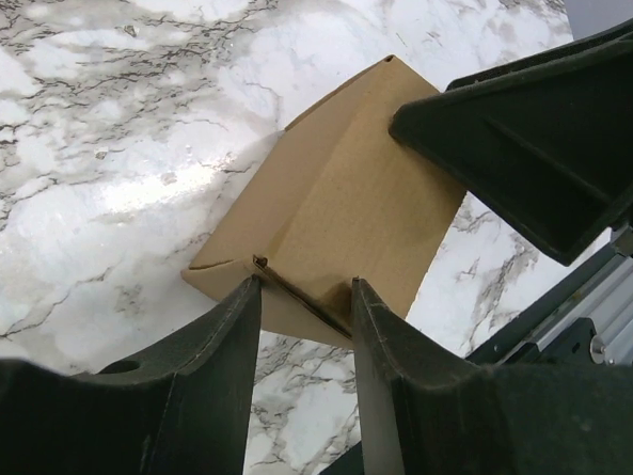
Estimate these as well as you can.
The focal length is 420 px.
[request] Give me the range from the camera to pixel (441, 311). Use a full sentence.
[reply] The distance between the camera and pixel (441, 311) comes out to 323 mm.
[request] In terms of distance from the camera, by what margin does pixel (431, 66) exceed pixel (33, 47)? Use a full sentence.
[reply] The distance from the camera to pixel (431, 66) minus the distance to pixel (33, 47) comes out to 146 mm.
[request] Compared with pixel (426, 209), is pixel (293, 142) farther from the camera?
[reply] yes
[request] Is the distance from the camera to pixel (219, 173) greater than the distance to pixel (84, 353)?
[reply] yes
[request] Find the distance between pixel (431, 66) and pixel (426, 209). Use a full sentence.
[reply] The distance of pixel (431, 66) from pixel (426, 209) is about 224 mm.
